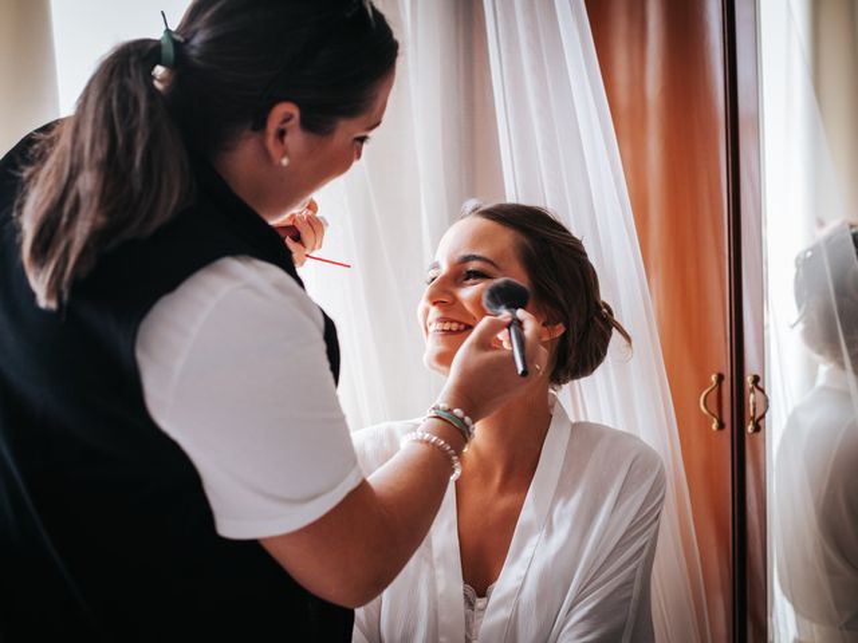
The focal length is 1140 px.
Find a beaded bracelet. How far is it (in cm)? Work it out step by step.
Position in the image: (437, 445)
Endpoints: (406, 433), (460, 466)
Size in the image = √((460 - 406)² + (466 - 433)²) = 63 px
Real size ≈ 5.9 cm
Depth = focal length × real size / size in the image = 1140 × 5.9 / 63 = 106.8 cm
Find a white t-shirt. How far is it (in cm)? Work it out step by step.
Position in the image: (248, 397)
Endpoints: (203, 271), (299, 528)
Size in the image = √((299 - 203)² + (528 - 271)²) = 274 px
Real size ≈ 22.1 cm
Depth = focal length × real size / size in the image = 1140 × 22.1 / 274 = 91.9 cm
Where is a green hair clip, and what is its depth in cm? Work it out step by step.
Position in the image: (169, 44)
Endpoints: (162, 12), (169, 68)
Size in the image = √((169 - 162)² + (68 - 12)²) = 56 px
Real size ≈ 5.1 cm
Depth = focal length × real size / size in the image = 1140 × 5.1 / 56 = 103.8 cm
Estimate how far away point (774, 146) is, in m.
1.560
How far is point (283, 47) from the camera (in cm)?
100.6
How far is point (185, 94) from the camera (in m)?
1.021
